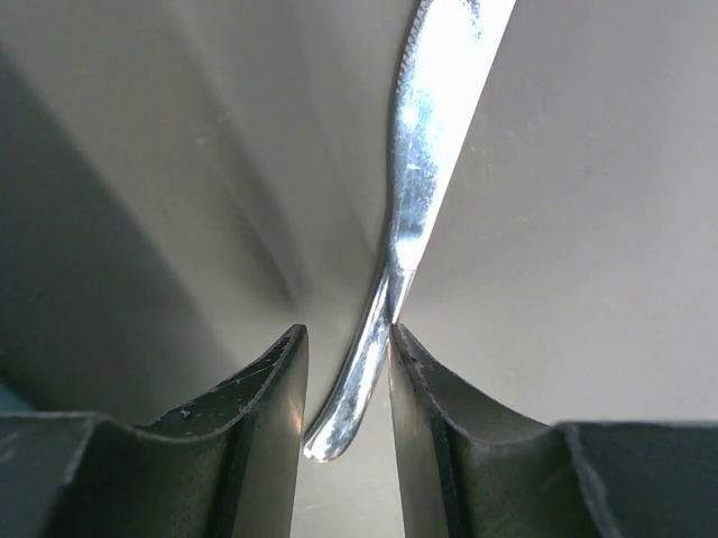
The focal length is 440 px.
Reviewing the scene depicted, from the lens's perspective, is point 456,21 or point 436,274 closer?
point 456,21

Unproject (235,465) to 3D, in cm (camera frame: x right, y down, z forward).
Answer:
(-1.5, 2.4, 5.4)

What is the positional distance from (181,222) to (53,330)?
0.067 meters

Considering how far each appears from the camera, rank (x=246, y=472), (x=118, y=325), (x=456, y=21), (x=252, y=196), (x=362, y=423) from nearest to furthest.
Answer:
(x=246, y=472) → (x=456, y=21) → (x=252, y=196) → (x=118, y=325) → (x=362, y=423)

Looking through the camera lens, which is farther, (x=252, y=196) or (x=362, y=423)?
(x=362, y=423)

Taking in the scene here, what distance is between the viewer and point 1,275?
0.459 feet

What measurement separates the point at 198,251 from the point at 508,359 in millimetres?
125

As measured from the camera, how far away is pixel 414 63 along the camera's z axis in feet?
0.369

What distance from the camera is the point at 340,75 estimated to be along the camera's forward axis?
0.114 metres

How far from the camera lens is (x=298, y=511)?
0.229 m

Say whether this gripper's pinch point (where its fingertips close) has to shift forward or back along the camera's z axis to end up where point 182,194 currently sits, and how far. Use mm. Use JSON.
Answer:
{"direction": "back", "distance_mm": 20}

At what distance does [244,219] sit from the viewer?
0.135 meters

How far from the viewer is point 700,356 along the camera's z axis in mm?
183

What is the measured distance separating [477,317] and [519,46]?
0.298 ft

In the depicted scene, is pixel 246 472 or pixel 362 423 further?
pixel 362 423

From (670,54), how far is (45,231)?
0.186 meters

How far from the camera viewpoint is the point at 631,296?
0.163 metres

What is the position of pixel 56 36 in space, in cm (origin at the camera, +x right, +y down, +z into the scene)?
(-7.3, -5.7, 10.5)

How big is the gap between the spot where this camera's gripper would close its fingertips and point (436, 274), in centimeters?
3.6

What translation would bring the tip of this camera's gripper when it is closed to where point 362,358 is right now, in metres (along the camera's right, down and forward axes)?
(0.005, 0.013, 0.021)

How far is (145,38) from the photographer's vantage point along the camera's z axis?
0.107 meters

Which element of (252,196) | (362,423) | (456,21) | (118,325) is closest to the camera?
(456,21)

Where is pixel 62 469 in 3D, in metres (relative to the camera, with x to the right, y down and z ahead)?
(-0.021, 0.014, 0.031)

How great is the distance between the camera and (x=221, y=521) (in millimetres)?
59

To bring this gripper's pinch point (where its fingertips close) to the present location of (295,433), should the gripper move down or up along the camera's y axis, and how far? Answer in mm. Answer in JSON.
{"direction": "down", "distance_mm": 21}

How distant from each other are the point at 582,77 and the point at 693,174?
53 mm

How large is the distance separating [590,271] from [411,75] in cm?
9.5
